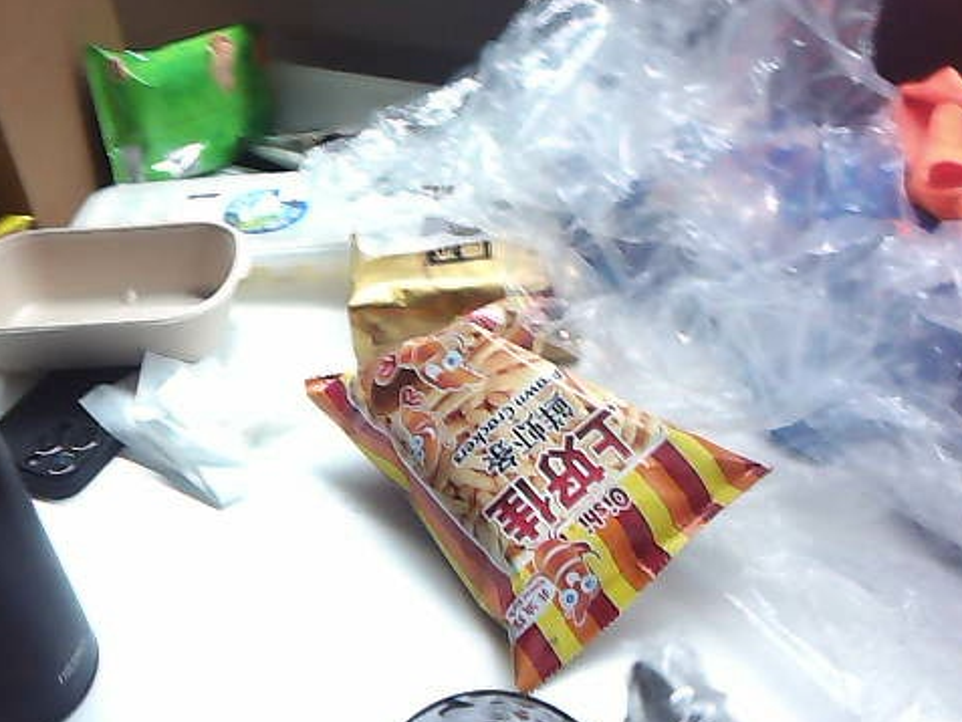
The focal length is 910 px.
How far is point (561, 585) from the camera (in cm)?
38.4
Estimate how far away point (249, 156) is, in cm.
79.4
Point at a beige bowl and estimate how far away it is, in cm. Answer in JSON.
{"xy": [59, 295], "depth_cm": 63.8}
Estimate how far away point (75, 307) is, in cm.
63.6
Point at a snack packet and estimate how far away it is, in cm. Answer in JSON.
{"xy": [553, 491], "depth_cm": 39.8}
